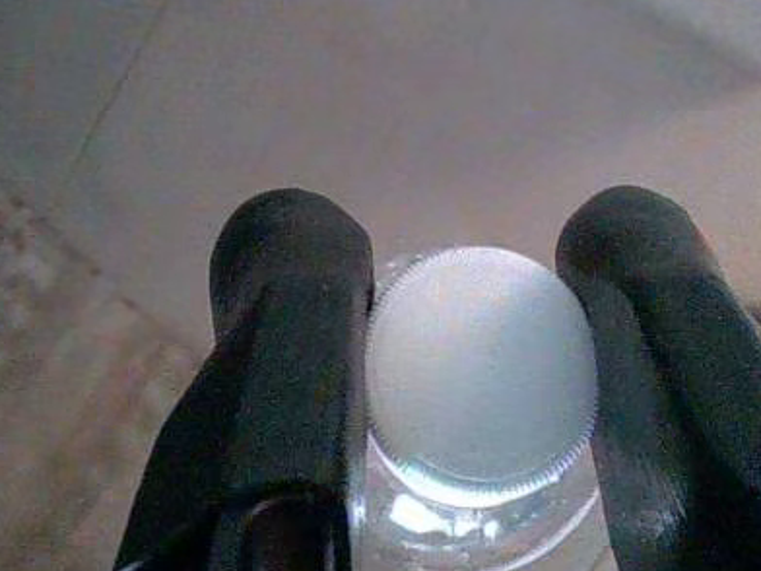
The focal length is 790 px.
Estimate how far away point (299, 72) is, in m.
0.687
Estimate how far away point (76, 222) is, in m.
0.735
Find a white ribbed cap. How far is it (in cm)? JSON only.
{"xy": [478, 364], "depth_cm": 8.3}
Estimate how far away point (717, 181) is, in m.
0.632
